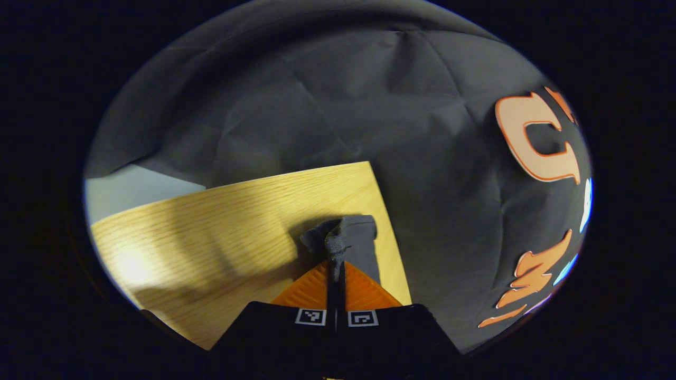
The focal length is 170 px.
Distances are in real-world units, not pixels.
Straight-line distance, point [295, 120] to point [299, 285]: 0.496 m.
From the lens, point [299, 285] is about 0.097 m away.
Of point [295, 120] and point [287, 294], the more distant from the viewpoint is point [295, 120].
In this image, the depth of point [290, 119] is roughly 0.457 m.
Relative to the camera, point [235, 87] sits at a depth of 0.343 m.
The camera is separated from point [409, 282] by 0.522 m.
